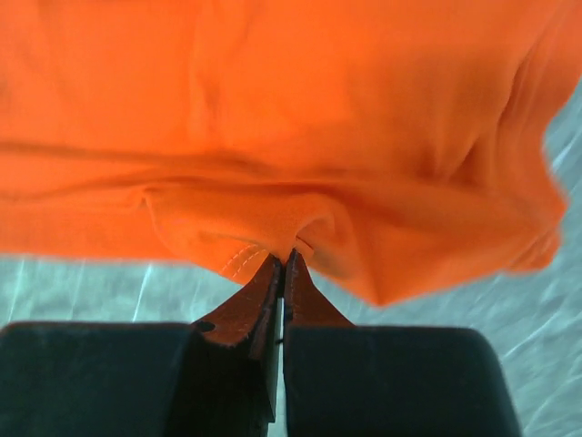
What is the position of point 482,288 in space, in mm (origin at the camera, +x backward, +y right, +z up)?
(-261, 135, -52)

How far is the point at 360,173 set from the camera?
8.30 inches

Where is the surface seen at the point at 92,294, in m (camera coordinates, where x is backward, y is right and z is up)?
(-0.236, -0.137, -0.052)

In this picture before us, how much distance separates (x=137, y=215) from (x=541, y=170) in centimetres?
25.1

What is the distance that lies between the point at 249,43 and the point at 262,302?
0.144 metres

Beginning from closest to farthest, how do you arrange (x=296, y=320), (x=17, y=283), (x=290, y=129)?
1. (x=296, y=320)
2. (x=290, y=129)
3. (x=17, y=283)

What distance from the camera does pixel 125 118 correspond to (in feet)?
0.639

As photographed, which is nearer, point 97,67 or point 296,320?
point 296,320

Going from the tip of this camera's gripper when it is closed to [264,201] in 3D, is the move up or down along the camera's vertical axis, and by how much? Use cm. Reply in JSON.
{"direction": "up", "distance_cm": 2.7}

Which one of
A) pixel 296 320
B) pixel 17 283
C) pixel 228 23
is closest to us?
pixel 296 320

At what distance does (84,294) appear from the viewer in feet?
0.773

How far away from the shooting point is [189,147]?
0.203m

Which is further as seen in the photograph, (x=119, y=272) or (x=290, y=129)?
(x=119, y=272)

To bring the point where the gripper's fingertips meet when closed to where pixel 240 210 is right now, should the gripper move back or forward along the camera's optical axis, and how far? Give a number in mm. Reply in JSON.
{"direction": "forward", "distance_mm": 46}

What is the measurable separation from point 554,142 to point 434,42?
0.107 metres

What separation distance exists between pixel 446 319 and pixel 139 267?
22.3cm

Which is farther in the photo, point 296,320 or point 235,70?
point 235,70

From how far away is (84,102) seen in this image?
7.48 inches

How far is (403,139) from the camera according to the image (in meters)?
0.206

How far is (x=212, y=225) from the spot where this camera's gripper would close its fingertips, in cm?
6.1

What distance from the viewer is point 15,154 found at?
195 mm

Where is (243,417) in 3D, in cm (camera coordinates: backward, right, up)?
(-6.3, -1.0, -3.6)

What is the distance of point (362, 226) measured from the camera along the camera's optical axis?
0.702 ft

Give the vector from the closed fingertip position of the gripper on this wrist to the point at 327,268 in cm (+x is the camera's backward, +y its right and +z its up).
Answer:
(-6.2, 2.3, -1.2)

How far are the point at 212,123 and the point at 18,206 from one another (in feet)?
0.406

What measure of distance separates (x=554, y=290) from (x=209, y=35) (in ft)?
0.964

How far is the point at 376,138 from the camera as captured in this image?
20.5cm
